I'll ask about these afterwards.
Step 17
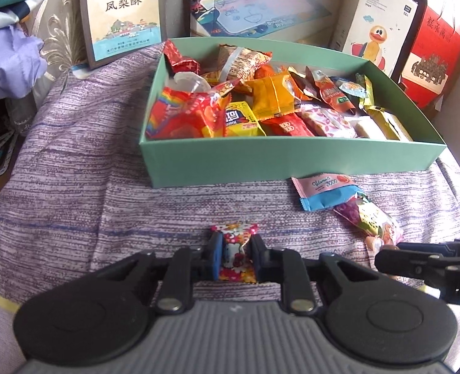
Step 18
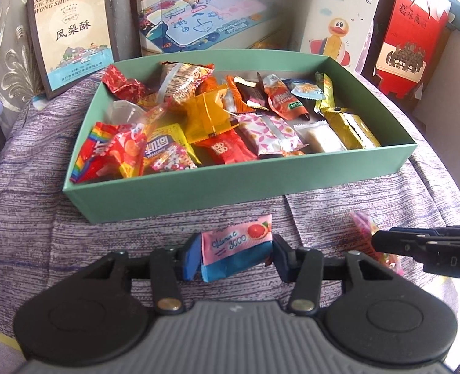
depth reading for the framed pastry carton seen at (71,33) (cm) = 26.8
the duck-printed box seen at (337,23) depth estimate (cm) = 30.9
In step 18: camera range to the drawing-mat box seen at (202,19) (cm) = 34.4
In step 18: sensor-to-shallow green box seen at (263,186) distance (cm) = 19.8
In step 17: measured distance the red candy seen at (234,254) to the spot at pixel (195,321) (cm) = 9.3
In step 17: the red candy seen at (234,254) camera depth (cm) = 14.5
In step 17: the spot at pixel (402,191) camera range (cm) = 22.3
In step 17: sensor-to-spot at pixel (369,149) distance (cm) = 19.3
